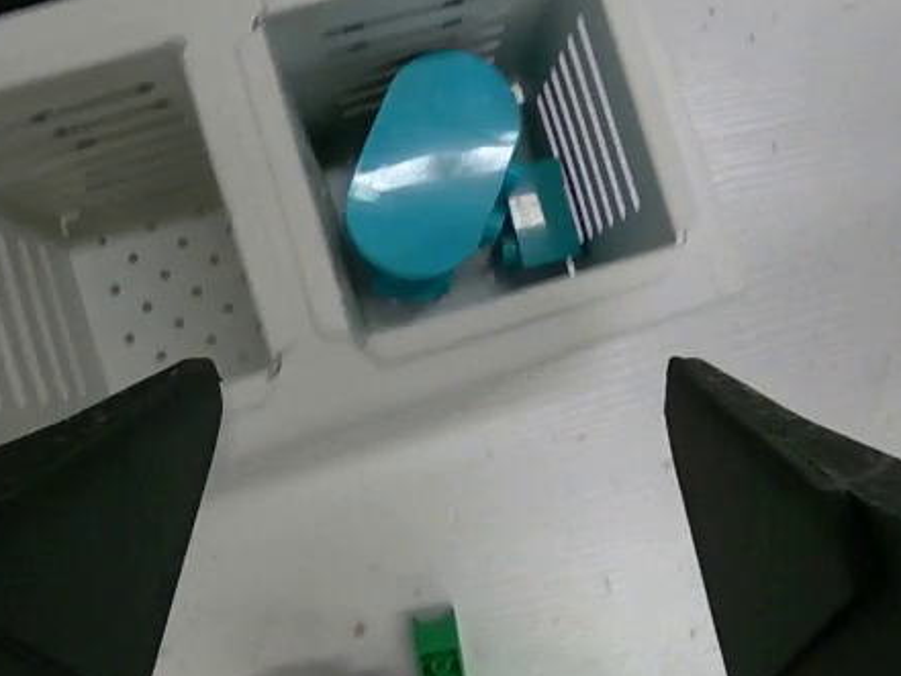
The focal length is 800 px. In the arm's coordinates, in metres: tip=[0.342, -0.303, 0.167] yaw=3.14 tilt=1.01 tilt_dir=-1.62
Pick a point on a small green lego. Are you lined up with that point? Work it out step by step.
Small green lego: pixel (436, 640)
Going straight down, the gripper lands at: (433, 377)
Offset right in the image ≈ 0.004 m
Offset up in the image ≈ -0.090 m
Image right, in the arm's axes = (cos(yaw), sin(yaw)) = (cos(3.14), sin(3.14)) = (-1.000, 0.002)
Image up, in the arm's axes = (-sin(yaw), cos(yaw)) = (-0.002, -1.000)
Move = offset right × image right + offset up × image up = 0.004 × (-1.000, 0.002) + (-0.090) × (-0.002, -1.000) = (-0.004, 0.090) m
New position = tip + move = (0.342, -0.303) + (-0.004, 0.090) = (0.338, -0.213) m
Length of the move = √((-0.004)² + 0.090²) = 0.090 m
Lined up (within 0.02 m)? 0.090 ≥ 0.02, so no
